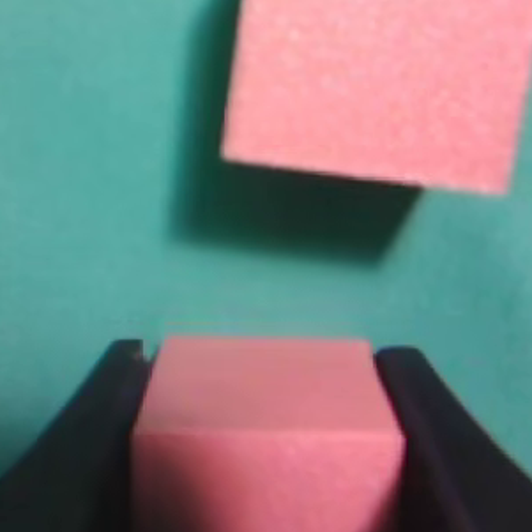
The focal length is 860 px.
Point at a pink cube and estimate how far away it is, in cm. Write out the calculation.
Pixel: (269, 448)
Opposite edges: (133, 472), (398, 472)
Span in pixels = 398 - 133 = 265 px
Physical span ~ 2.8 cm
Distance = focal length * physical span / span in pixels = 860 * 2.8 / 265 = 9.1 cm
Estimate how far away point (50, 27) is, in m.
0.12
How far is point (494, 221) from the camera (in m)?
0.12
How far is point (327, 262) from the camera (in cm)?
12.3
